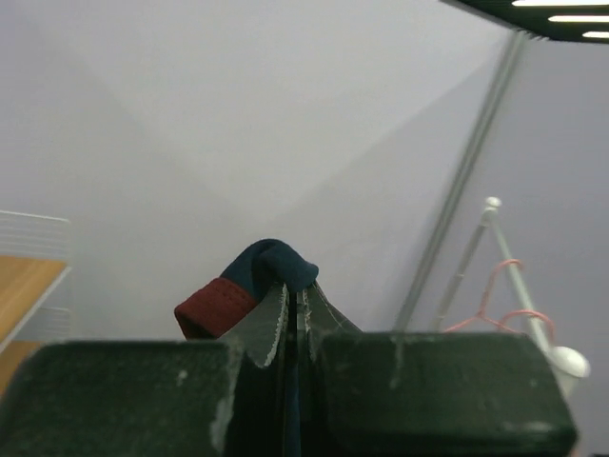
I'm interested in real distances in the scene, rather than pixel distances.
* **est. distance the point at (x=147, y=82) to the point at (x=157, y=166):** 14.9 centimetres
* **farther from camera (the point at (x=285, y=290) vs the point at (x=343, y=410)):** the point at (x=285, y=290)
* **farther from lens, the point at (x=147, y=82) or the point at (x=86, y=335):** the point at (x=86, y=335)
* **the point at (x=157, y=166) depth from viewpoint:** 70.1 centimetres
* **the point at (x=343, y=410) to the point at (x=511, y=380) dist:** 1.5 centimetres
* **the point at (x=285, y=290) distance from the point at (x=86, y=335):** 84.9 centimetres
* **the point at (x=587, y=74) depth from viewpoint:** 78.0 centimetres
